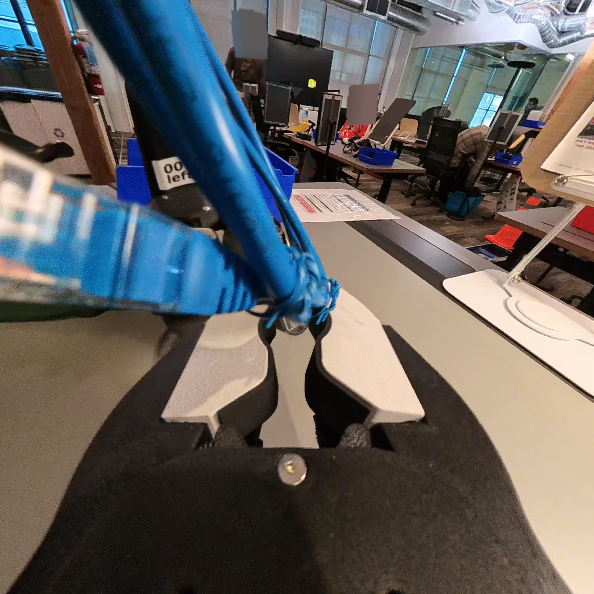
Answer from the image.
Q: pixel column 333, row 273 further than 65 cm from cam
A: Nope
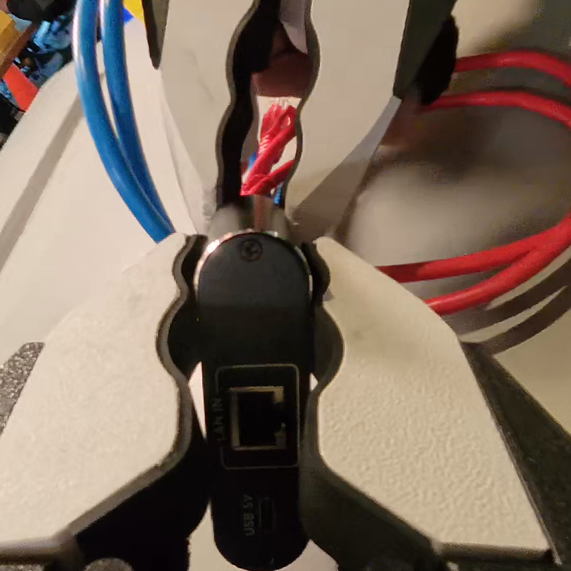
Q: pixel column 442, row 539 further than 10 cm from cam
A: Nope
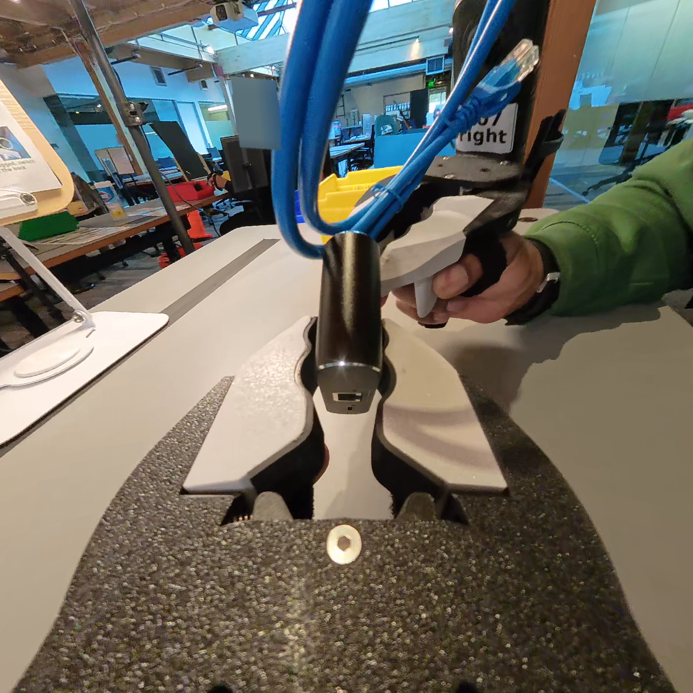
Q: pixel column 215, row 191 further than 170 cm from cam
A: Yep
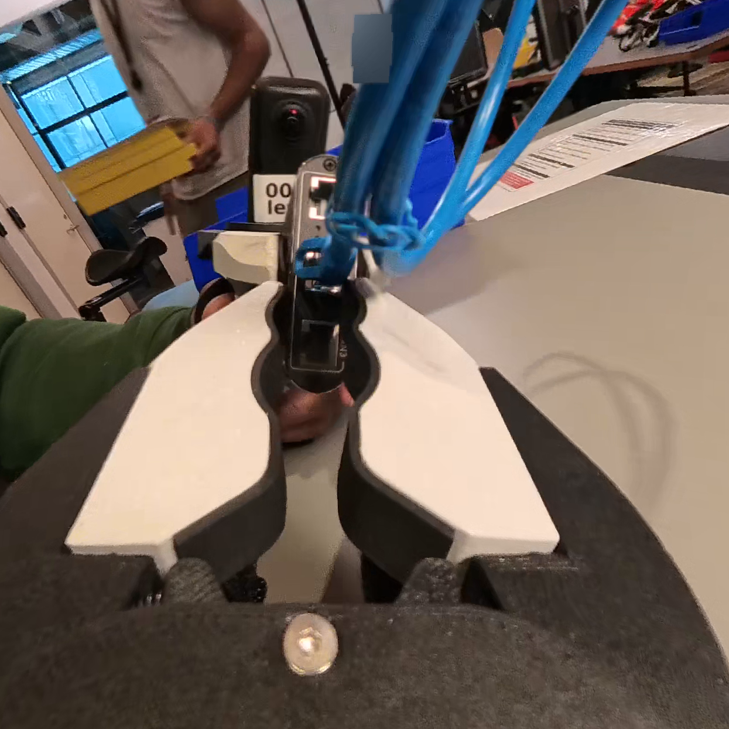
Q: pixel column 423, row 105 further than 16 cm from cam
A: Nope
